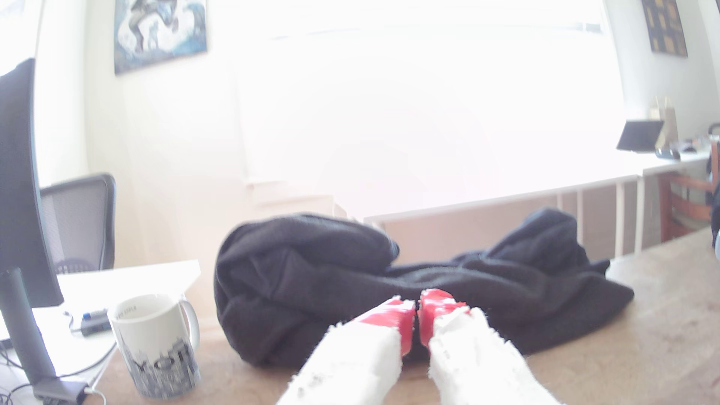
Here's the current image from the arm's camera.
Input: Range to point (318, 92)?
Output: around 1.60 metres
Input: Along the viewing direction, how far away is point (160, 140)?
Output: around 1.51 metres
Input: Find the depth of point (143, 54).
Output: around 1.43 metres
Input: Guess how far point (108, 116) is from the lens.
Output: around 1.45 metres
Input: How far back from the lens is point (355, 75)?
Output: around 1.61 metres
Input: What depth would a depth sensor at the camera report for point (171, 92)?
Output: around 1.49 metres
